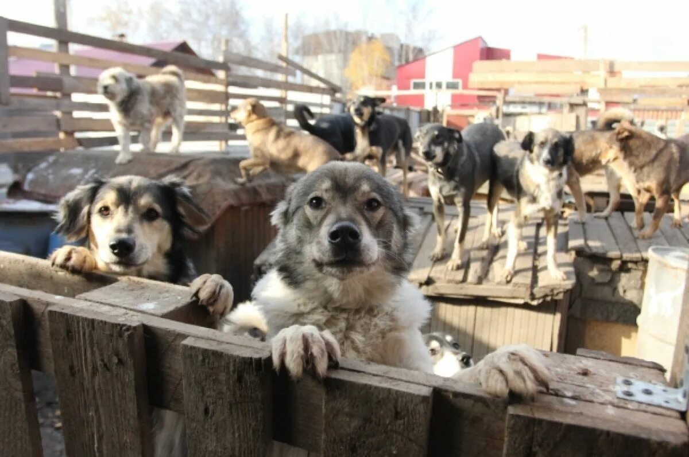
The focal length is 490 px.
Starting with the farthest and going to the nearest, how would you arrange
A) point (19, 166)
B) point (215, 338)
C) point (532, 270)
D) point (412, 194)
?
point (412, 194)
point (19, 166)
point (532, 270)
point (215, 338)

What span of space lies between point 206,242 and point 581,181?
6582 mm

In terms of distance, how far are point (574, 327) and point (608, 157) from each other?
220 centimetres

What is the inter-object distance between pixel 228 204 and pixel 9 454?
4.68m

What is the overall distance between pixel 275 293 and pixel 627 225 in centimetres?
623

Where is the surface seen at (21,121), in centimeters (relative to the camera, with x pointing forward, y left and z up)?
(675, 445, 147)

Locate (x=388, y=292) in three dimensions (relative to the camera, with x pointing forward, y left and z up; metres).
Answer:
(2.09, -0.19, -0.27)

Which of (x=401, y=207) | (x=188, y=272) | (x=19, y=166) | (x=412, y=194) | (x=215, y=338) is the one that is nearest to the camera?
(x=215, y=338)

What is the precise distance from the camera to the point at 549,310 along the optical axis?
512 centimetres

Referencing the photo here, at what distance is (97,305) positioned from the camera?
1.32m

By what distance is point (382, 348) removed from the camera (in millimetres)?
1888

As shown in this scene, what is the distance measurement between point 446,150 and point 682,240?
3.39 meters

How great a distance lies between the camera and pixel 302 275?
212 centimetres

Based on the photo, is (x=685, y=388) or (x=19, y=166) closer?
(x=685, y=388)

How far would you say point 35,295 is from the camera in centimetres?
134

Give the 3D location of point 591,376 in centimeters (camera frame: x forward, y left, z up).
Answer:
(106, -53, -32)

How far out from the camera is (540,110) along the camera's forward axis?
1847 centimetres

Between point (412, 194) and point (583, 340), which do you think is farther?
point (412, 194)

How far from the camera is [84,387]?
1212 millimetres

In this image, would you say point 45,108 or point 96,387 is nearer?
point 96,387

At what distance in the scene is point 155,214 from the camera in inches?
123

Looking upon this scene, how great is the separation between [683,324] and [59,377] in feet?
4.67

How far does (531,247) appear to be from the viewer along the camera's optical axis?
5961 millimetres
